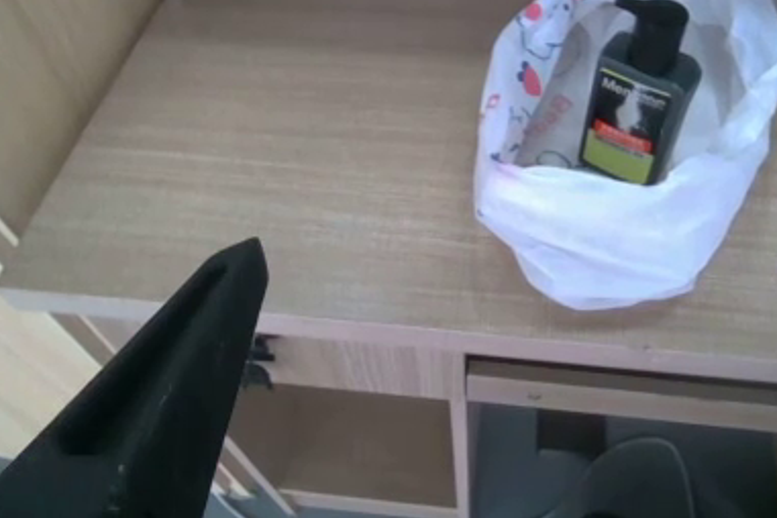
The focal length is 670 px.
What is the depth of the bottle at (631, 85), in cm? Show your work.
Actual size ≈ 6.4 cm
Edge pixels: (594, 74), (688, 102)
Apparent size = √((688 - 594)² + (102 - 74)²) = 98 px
Depth = focal length · actual size / apparent size = 670 · 6.4 / 98 = 43.8 cm
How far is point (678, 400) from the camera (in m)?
0.521
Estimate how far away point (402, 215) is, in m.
0.489
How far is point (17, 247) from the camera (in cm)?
47.1
